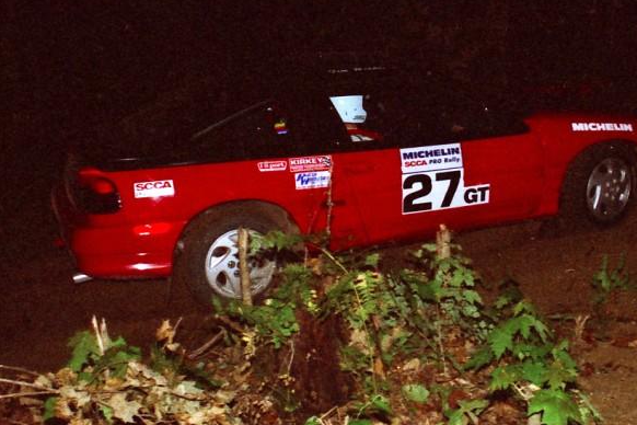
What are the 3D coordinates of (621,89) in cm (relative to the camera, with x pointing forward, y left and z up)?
(1459, -540, 220)

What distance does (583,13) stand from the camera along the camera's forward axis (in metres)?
15.7

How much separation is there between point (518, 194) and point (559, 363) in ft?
10.0

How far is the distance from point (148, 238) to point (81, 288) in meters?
1.26

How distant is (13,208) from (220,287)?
458 centimetres

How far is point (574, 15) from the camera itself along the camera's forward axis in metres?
15.6

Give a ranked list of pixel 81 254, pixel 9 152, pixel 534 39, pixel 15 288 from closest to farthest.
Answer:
1. pixel 81 254
2. pixel 15 288
3. pixel 9 152
4. pixel 534 39

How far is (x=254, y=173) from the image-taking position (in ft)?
18.4

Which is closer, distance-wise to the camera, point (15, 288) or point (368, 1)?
point (15, 288)

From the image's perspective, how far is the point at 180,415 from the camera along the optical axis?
3.24m

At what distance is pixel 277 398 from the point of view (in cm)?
400

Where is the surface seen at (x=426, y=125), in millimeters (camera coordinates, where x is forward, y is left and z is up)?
(6060, -788, 636)

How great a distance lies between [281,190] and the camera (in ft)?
18.7

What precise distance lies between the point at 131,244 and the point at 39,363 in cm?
90

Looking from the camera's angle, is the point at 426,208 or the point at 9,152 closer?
the point at 426,208

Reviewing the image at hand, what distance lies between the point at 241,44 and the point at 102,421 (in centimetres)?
1000

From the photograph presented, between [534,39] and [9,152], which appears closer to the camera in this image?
[9,152]

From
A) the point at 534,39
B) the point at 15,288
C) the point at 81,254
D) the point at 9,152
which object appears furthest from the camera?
the point at 534,39

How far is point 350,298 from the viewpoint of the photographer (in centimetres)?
397

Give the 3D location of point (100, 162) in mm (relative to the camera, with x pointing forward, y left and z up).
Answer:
(5415, 1384, 317)

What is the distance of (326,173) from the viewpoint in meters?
5.72

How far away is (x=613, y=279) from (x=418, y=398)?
1.89 metres

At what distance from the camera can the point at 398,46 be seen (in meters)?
13.3
